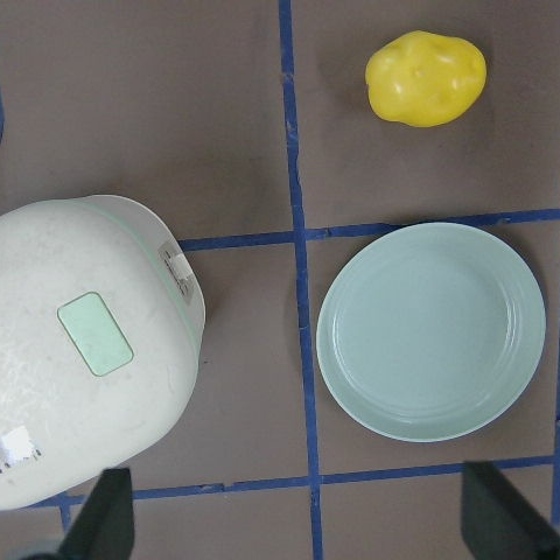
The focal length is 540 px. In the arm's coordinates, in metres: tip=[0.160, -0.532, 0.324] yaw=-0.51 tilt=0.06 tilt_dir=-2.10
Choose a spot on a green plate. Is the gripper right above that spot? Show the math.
Green plate: at (433, 321)
Where the gripper would land: (268, 287)
Error right in the image ≈ 0.151 m
Error up in the image ≈ -0.034 m
Image right, in the arm's axes = (cos(yaw), sin(yaw)) = (cos(-0.51), sin(-0.51)) = (0.873, -0.488)
Image up, in the arm's axes = (-sin(yaw), cos(yaw)) = (0.488, 0.873)
Move = error right × image right + error up × image up = 0.151 × (0.873, -0.488) + (-0.034) × (0.488, 0.873) = (0.115, -0.103) m
Goal = tip + move = (0.160, -0.532) + (0.115, -0.103) = (0.275, -0.635) m
Length of the move = √(0.115² + (-0.103)²) = 0.154 m
Lined up (within 0.02 m)? 0.154 ≥ 0.02, so no
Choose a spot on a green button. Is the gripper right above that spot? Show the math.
Green button: at (85, 317)
Where the gripper would land: (268, 287)
Error right in the image ≈ -0.104 m
Error up in the image ≈ 0.018 m (measured parallel to the ground, though from here the point appears below the landing spot)
Image right, in the arm's axes = (cos(yaw), sin(yaw)) = (cos(-0.51), sin(-0.51)) = (0.873, -0.488)
Image up, in the arm's axes = (-sin(yaw), cos(yaw)) = (0.488, 0.873)
Move = error right × image right + error up × image up = -0.104 × (0.873, -0.488) + 0.018 × (0.488, 0.873) = (-0.082, 0.066) m
Goal = tip + move = (0.160, -0.532) + (-0.082, 0.066) = (0.078, -0.466) m
Length of the move = √((-0.082)² + 0.066²) = 0.105 m
Lined up (within 0.02 m)? 0.105 ≥ 0.02, so no
